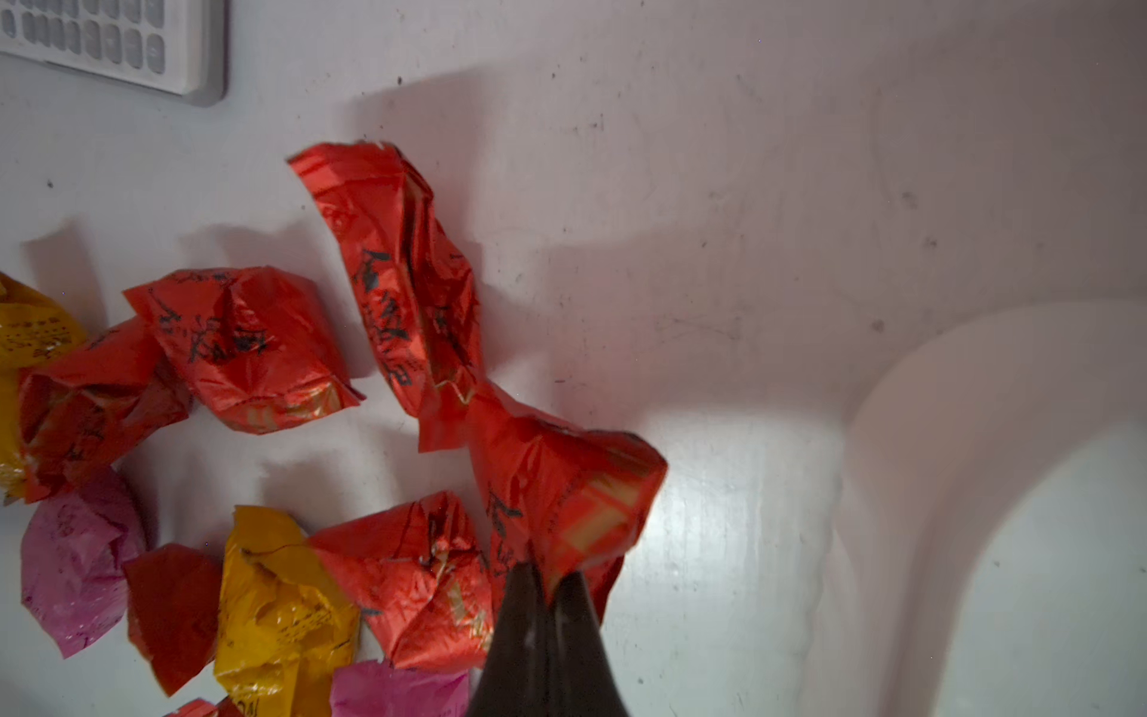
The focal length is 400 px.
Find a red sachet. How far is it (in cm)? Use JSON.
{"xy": [241, 330], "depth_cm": 15.1}
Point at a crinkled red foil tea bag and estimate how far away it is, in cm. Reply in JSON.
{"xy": [400, 558], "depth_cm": 13.8}
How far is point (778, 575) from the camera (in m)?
0.135
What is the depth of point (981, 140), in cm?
10.1
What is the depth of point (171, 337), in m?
0.153
